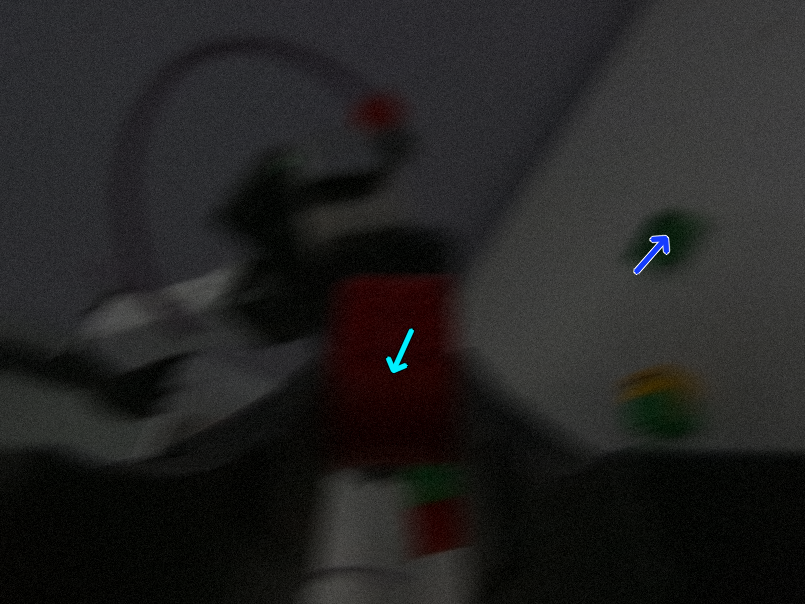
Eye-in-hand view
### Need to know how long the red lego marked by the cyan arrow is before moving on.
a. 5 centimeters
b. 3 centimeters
a

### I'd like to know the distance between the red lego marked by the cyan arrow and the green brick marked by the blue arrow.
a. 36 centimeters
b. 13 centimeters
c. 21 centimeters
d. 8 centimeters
a

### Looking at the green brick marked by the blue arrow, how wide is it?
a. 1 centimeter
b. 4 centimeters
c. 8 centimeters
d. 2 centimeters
b

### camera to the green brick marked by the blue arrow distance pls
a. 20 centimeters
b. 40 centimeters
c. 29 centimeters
b

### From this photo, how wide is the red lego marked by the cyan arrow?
3 centimeters

